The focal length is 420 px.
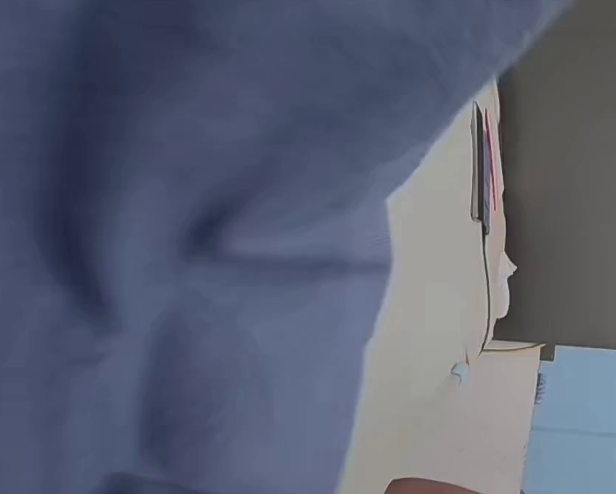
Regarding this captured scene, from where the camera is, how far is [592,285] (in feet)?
2.453

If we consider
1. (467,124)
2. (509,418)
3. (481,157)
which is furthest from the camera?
(509,418)

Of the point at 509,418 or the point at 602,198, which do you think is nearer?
the point at 602,198

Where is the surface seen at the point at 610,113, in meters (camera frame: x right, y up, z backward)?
(0.650, 0.333, -0.748)

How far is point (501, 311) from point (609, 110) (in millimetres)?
533

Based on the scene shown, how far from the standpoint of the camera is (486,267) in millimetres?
595

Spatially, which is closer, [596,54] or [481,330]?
[481,330]

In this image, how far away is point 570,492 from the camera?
11.033 ft

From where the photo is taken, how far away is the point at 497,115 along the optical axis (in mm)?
845

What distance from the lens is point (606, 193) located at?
0.746 metres

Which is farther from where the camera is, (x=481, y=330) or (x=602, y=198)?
(x=602, y=198)

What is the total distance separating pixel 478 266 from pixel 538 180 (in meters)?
0.442

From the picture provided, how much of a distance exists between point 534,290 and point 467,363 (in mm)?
436

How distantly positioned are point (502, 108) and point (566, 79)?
0.564 ft

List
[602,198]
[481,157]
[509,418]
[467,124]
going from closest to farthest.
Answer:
[467,124] → [481,157] → [602,198] → [509,418]

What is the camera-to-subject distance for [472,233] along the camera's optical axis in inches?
19.72

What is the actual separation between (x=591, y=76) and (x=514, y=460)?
95.1 cm

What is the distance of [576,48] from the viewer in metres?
0.790

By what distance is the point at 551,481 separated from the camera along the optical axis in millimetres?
3499

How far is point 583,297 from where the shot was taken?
0.756 metres

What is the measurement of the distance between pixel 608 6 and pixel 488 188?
68.5 cm

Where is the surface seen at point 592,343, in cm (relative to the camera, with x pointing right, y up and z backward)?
(60.6, -18.3, -73.6)

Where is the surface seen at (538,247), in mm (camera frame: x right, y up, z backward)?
(495, 17, -816)
